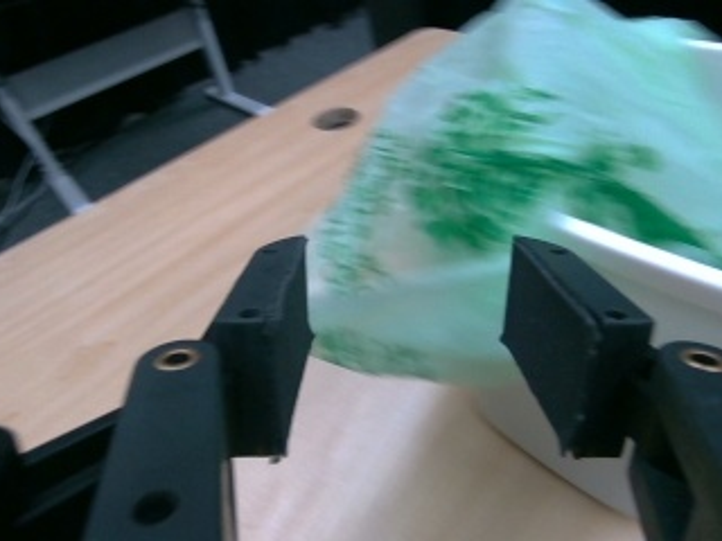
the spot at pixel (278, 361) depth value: 79 mm
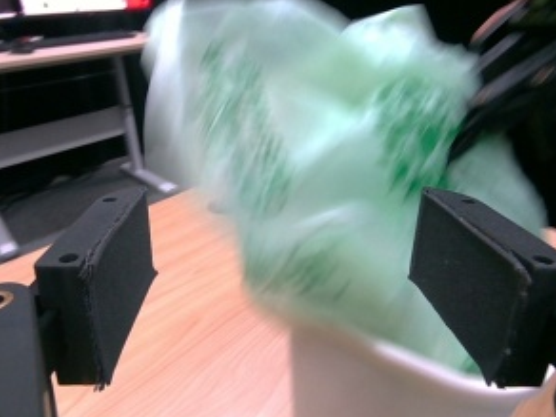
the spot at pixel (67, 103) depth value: 1974 mm
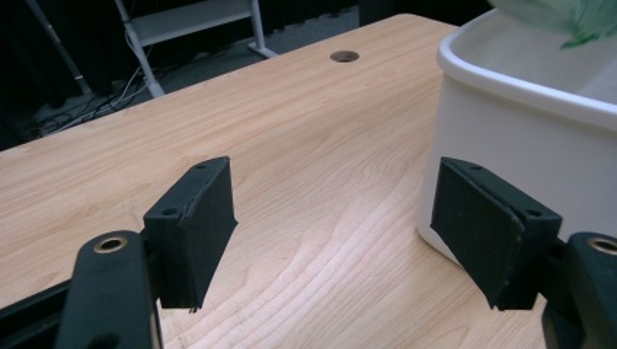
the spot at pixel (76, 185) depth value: 337 mm
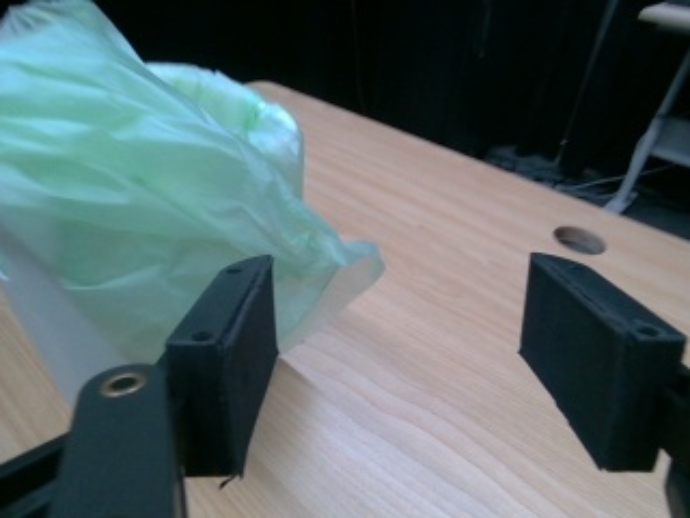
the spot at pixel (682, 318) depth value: 363 mm
